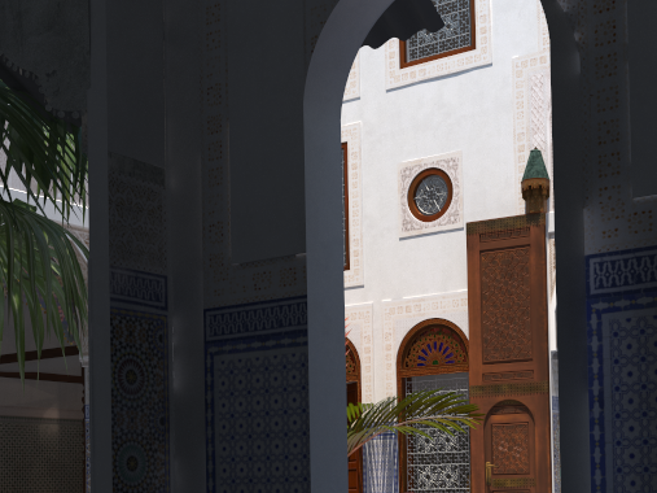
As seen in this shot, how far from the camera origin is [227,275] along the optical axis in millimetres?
3091

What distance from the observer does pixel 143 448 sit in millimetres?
3048

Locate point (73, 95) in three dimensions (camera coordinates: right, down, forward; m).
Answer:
(-0.66, -0.38, 3.12)

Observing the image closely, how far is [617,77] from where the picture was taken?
249cm

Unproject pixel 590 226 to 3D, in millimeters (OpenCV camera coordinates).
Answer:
(566, -44, 2469)

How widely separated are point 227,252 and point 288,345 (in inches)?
13.2

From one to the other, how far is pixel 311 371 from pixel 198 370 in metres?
0.53

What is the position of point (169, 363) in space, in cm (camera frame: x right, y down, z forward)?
(-44, 32, 318)

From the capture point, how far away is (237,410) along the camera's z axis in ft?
9.83

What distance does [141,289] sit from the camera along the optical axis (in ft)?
10.3

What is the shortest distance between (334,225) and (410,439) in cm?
549

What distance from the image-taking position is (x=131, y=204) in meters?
3.16

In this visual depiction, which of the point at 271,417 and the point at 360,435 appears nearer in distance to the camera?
the point at 271,417

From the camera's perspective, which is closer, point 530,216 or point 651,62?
point 651,62

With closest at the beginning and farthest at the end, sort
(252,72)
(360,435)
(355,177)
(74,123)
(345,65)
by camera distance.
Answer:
(345,65), (252,72), (74,123), (360,435), (355,177)

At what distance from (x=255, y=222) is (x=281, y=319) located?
0.27 meters

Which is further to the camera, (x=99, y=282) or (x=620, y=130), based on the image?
(x=99, y=282)

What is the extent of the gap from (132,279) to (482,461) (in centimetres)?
492

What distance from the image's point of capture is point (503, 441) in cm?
754

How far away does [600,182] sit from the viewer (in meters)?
2.47

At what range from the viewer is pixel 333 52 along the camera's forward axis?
2.88m

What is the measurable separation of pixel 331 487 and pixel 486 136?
5.70m

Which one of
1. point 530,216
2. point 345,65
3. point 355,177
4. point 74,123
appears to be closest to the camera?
point 345,65
